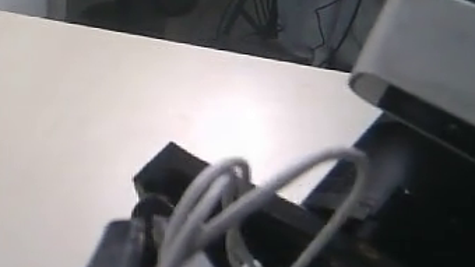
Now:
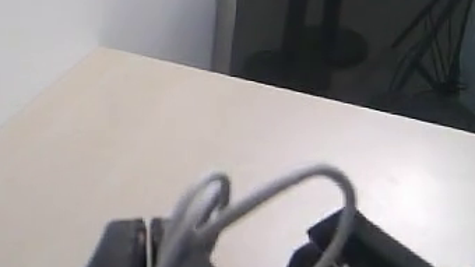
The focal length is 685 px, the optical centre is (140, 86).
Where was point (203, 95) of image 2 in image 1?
[38, 44]
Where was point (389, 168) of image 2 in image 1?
[217, 100]
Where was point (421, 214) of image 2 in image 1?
[247, 140]
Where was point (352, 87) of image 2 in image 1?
[186, 33]
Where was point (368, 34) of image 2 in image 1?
out of view
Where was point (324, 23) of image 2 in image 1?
out of view
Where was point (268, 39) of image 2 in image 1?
out of view
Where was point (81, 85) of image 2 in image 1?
out of view
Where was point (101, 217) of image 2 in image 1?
out of view
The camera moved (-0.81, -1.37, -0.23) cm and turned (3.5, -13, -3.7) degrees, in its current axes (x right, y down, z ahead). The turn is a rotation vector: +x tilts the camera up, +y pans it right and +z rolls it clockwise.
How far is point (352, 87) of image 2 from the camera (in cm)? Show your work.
In image 1: (186, 33)
Lens distortion: small
Without the rotation = (186, 33) rotated by (-3.5, 13, 3.7) degrees = (349, 82)
Parallax in y = 82 - 87 = -5 px, too small to triangulate
Estimated depth ≈ 242.9 cm
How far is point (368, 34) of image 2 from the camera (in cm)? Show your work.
In image 1: out of view, so can't triangulate
Estimated depth ≈ 279.4 cm
